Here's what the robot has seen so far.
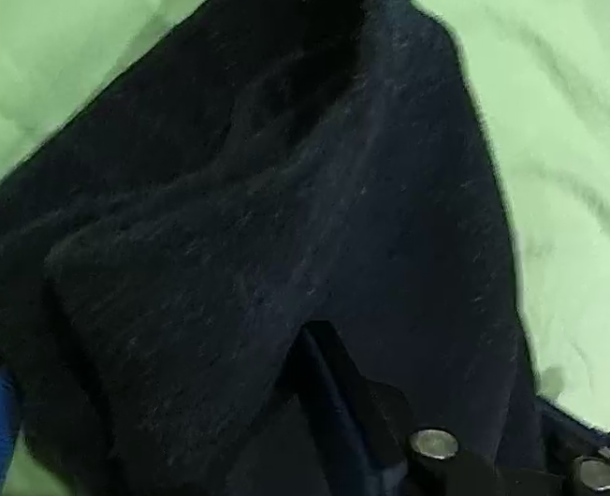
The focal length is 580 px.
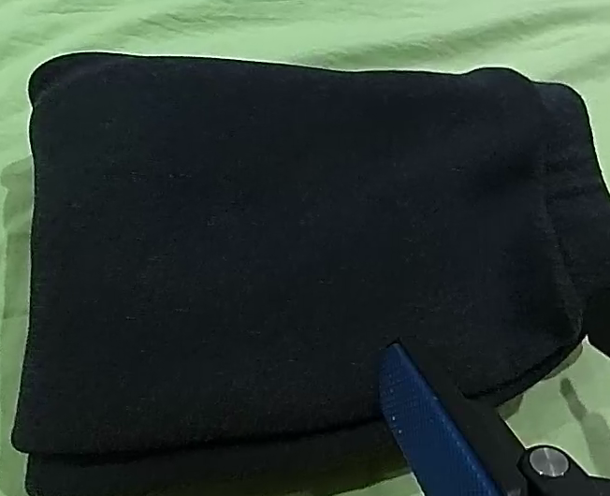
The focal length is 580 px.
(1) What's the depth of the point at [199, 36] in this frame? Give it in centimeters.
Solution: 37.3 centimeters
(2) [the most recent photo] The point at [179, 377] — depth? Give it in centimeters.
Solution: 18.9 centimeters
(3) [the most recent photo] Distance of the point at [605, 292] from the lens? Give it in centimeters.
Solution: 22.4 centimeters
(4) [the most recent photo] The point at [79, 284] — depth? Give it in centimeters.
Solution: 19.5 centimeters
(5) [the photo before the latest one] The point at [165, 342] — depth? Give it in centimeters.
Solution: 10.4 centimeters
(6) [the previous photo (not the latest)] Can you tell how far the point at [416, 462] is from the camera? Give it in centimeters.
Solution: 8.5 centimeters
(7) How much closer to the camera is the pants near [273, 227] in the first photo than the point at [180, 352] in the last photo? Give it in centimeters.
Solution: 8.0 centimeters
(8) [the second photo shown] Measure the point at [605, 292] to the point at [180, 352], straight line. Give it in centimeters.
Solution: 17.5 centimeters
